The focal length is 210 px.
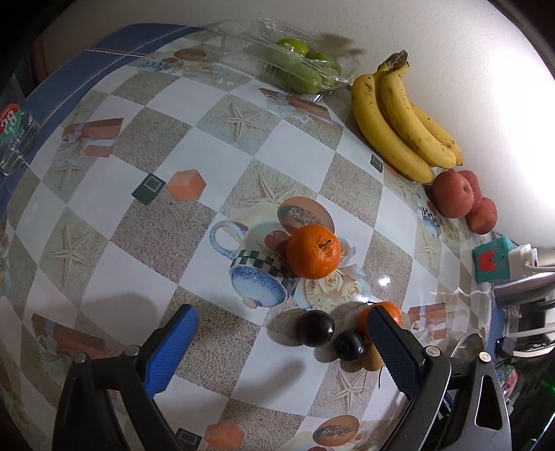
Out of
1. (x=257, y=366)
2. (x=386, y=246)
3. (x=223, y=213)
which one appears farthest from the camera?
(x=386, y=246)

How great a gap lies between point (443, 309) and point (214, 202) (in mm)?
301

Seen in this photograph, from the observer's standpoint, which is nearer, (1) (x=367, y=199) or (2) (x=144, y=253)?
(2) (x=144, y=253)

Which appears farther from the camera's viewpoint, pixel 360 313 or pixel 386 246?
pixel 386 246

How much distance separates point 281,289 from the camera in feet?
0.517

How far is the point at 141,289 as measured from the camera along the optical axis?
124mm

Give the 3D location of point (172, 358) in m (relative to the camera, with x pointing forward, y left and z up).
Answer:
(0.076, 0.048, -0.051)

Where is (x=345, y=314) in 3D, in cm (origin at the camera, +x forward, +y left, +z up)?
(17.0, -5.5, -6.0)

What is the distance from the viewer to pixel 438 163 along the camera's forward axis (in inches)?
8.47

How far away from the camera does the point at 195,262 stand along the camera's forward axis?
14.2cm

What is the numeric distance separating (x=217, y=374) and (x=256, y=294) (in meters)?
0.067

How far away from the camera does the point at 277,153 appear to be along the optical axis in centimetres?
18.4

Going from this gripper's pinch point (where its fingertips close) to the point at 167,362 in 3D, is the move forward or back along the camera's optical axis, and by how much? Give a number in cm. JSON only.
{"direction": "back", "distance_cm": 5.9}

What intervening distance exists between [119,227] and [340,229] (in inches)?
7.33

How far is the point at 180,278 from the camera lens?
0.136 metres

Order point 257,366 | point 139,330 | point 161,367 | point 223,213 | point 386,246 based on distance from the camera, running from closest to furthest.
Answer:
point 161,367 → point 139,330 → point 257,366 → point 223,213 → point 386,246

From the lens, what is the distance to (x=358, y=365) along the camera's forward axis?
0.529ft

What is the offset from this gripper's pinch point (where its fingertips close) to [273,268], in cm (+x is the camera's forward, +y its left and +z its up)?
(2.9, 0.5, 1.7)

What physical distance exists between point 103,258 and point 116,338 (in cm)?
6.0

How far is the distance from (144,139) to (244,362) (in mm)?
205

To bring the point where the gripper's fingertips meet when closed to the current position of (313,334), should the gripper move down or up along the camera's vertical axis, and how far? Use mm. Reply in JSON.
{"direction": "down", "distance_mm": 27}

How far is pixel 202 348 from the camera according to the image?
12.8 centimetres

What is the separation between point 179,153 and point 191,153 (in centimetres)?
1.2

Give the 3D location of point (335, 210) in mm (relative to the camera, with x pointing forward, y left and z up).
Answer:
(189, -50, 31)

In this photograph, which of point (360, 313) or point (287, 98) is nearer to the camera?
point (360, 313)

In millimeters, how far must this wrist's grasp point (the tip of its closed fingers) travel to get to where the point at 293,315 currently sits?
33

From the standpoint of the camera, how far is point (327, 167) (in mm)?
199
